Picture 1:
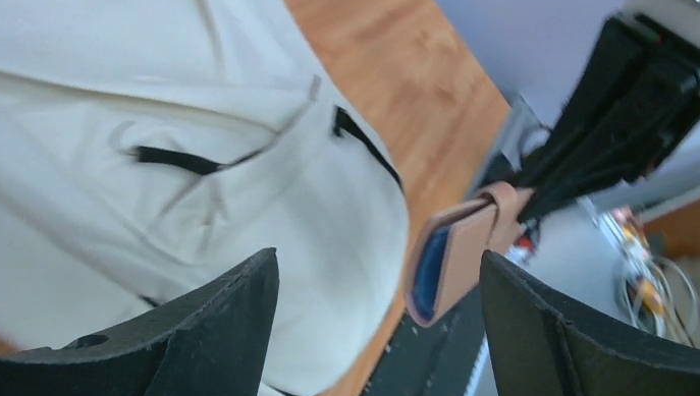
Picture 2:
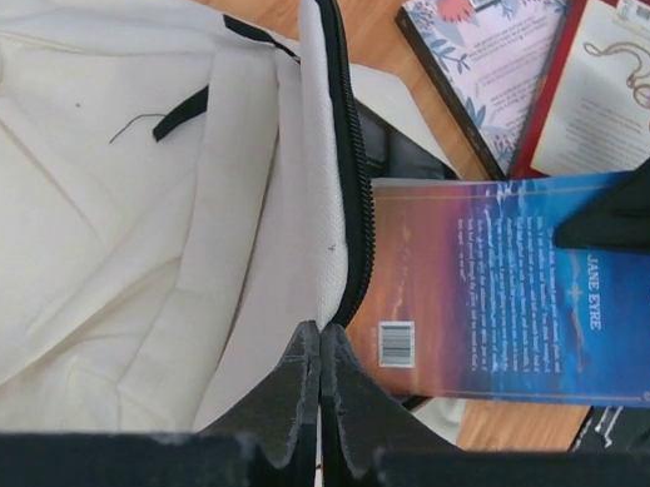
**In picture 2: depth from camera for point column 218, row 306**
It's about 360 millimeters away.

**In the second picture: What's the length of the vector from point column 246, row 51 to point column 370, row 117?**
They're about 103 millimeters apart.

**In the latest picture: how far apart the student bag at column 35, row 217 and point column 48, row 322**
About 66 millimeters, straight-line.

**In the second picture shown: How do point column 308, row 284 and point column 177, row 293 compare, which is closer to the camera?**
Should be point column 308, row 284.

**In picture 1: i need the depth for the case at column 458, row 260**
Roughly 245 millimeters from the viewpoint.

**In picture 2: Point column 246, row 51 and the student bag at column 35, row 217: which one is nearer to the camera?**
The student bag at column 35, row 217 sits closer.

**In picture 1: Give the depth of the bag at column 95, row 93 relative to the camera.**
The bag at column 95, row 93 sits about 264 millimeters away.

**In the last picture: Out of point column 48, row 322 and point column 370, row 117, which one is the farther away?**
That would be point column 370, row 117.

